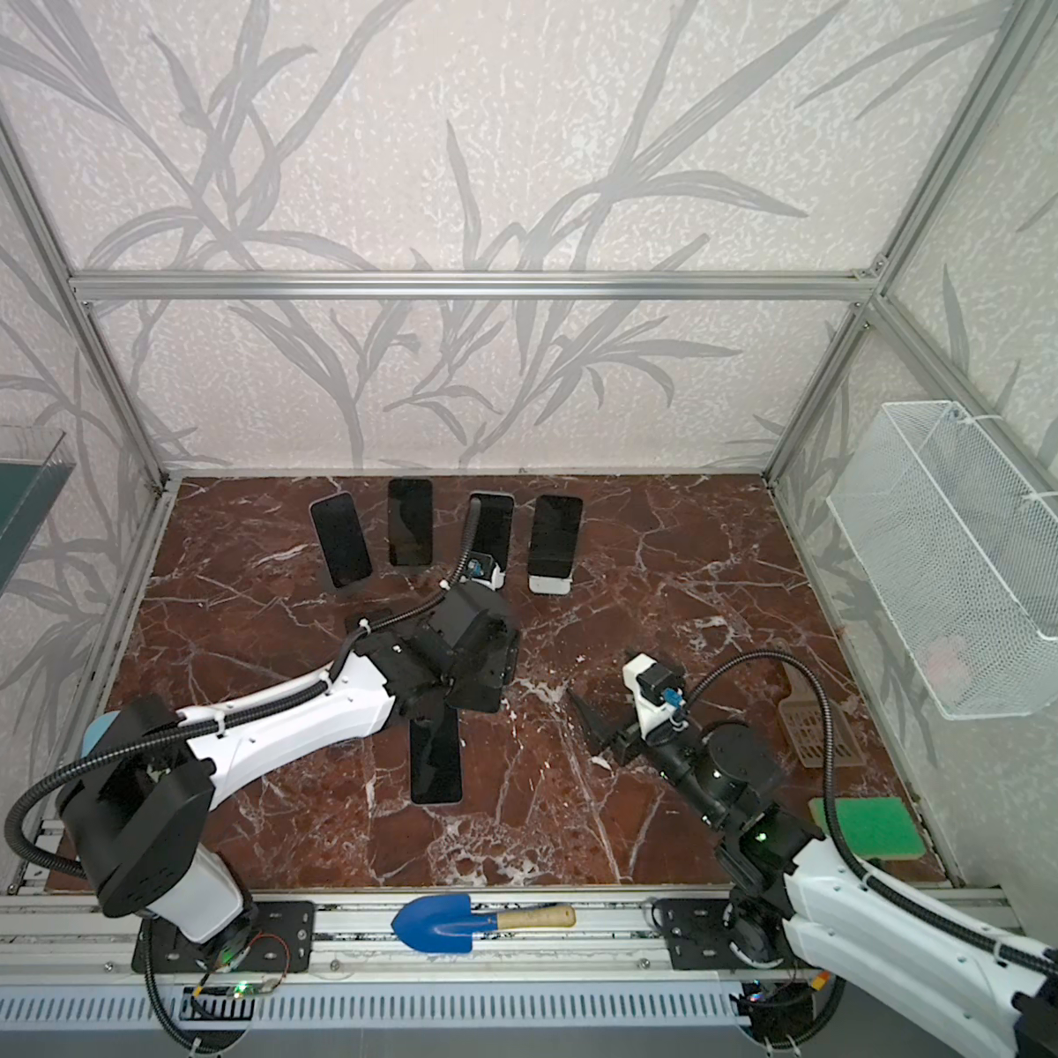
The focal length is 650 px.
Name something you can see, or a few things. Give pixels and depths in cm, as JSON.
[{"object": "dark phone", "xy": [549, 559], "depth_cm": 104.7}, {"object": "green sponge", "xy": [883, 823], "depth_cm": 82.6}, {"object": "white stand", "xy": [539, 584], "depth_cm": 107.5}, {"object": "blue trowel wooden handle", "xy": [449, 925], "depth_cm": 78.4}, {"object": "brown slotted tray", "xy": [843, 749], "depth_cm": 89.9}, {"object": "pink-edged phone", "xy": [336, 517], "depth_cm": 99.1}]
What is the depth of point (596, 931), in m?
0.771
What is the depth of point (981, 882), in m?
0.820
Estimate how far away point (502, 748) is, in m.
0.906
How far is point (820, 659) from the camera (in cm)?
99.7
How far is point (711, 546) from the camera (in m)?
1.156
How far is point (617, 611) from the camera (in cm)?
105.9
